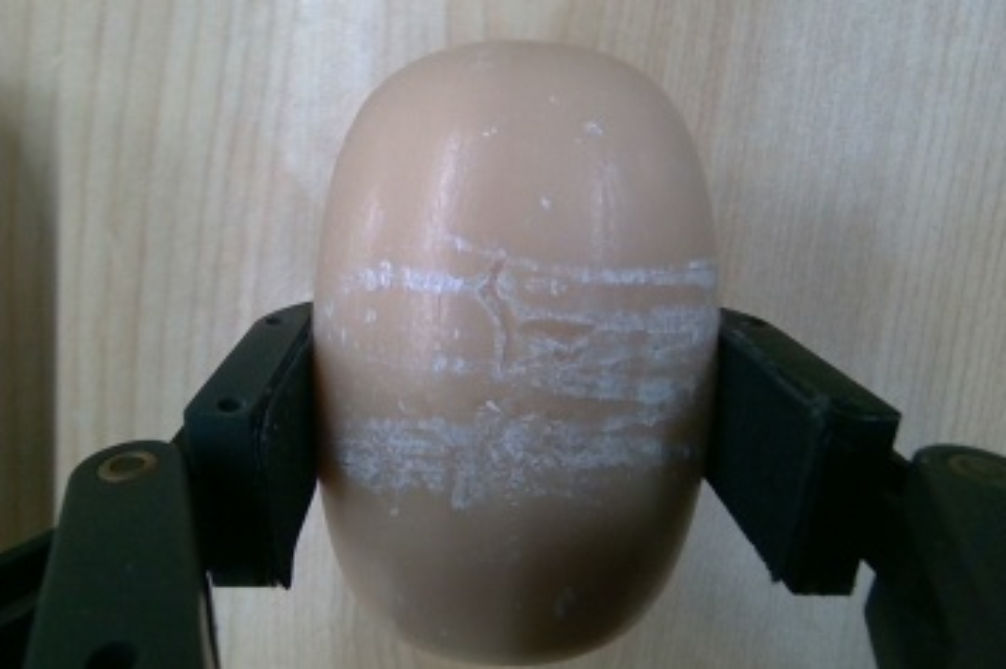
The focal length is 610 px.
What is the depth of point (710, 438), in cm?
8.8
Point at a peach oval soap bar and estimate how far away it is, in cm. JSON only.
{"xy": [515, 306], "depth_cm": 7.4}
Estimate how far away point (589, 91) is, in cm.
7.7
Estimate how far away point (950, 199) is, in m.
0.12
